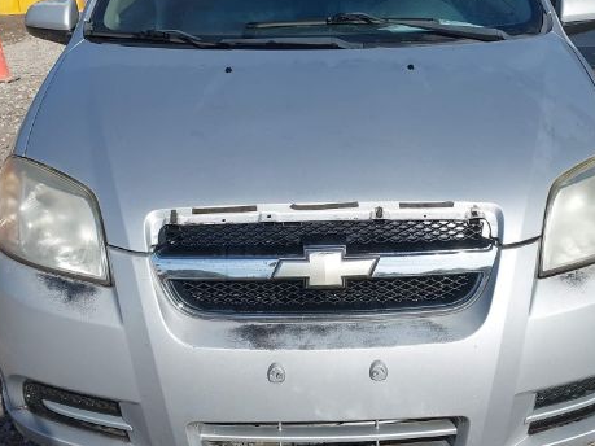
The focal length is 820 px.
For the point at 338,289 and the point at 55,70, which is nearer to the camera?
the point at 338,289

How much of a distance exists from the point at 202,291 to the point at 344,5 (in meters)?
1.43

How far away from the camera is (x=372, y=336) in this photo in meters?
1.95

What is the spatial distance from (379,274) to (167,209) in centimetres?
54

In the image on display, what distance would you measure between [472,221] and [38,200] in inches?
44.8

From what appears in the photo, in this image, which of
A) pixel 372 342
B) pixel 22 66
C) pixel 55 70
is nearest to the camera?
pixel 372 342

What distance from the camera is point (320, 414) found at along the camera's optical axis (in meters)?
1.97

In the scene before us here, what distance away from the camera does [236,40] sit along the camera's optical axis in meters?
2.80

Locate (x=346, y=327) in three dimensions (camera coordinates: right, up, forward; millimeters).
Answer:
(119, -248, 1971)

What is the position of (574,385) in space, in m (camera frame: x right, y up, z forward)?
(0.70, -0.41, 2.06)

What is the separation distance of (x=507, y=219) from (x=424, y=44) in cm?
95

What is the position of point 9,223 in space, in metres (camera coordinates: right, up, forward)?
(-0.78, 0.00, 2.24)

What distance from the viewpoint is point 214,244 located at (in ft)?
6.67

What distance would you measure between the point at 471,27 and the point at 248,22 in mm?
804

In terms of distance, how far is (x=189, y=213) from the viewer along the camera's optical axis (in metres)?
2.02

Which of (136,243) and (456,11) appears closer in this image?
(136,243)

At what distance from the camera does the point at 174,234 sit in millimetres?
2043

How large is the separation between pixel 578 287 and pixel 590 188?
0.93 ft

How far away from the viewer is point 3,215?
2.26 m

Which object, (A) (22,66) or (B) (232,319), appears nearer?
(B) (232,319)

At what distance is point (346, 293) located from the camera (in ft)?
6.60

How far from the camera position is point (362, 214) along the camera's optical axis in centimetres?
199

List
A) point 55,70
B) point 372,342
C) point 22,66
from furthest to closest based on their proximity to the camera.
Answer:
point 22,66
point 55,70
point 372,342
